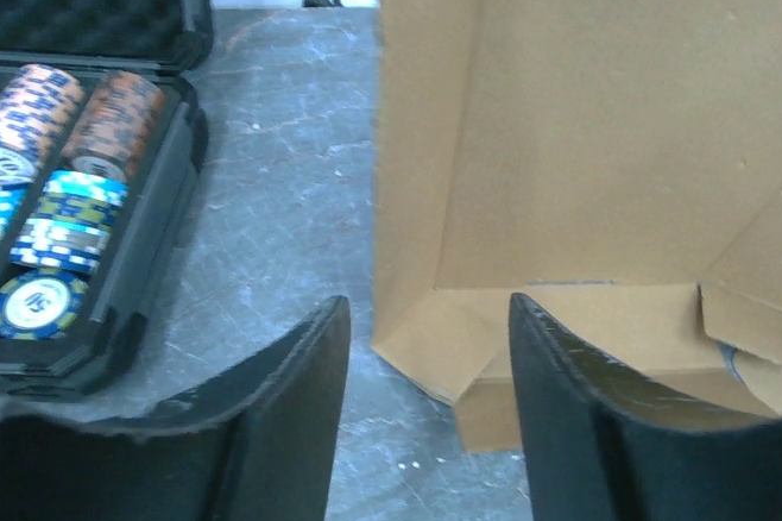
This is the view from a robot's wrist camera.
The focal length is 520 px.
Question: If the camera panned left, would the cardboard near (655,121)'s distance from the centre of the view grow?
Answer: yes

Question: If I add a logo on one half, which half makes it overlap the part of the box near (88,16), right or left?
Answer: left

